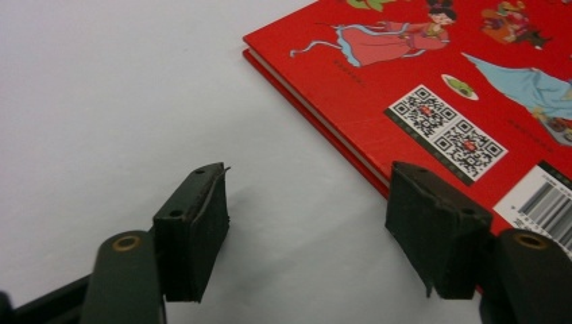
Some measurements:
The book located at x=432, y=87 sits 11.0 centimetres from the camera.
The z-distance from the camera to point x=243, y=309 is 9.6 centimetres.
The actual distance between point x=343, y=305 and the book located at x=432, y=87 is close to 8.5 centimetres.
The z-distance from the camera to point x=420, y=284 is 10.0 centimetres.
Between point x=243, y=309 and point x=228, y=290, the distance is 0.8 centimetres.
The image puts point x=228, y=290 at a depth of 9.9 centimetres.
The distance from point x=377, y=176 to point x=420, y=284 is 4.0 centimetres.
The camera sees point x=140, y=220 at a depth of 10.9 centimetres.
